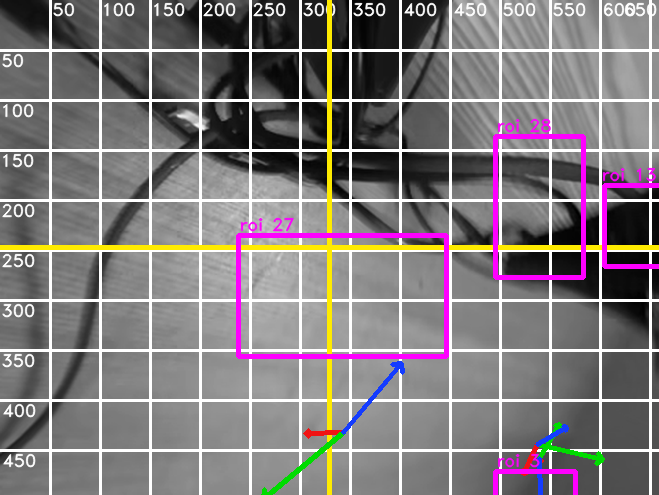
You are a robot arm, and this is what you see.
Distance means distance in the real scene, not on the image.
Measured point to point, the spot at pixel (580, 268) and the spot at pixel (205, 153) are 157 millimetres apart.
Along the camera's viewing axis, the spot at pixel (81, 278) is 180 millimetres out.
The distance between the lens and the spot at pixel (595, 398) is 712 millimetres.
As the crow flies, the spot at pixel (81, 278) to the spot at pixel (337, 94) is 143 millimetres.
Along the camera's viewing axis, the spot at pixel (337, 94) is 85 millimetres out.
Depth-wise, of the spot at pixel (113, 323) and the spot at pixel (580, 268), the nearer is the spot at pixel (580, 268).
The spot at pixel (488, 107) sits 273 millimetres from the camera.
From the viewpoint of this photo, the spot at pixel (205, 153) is 187 millimetres away.
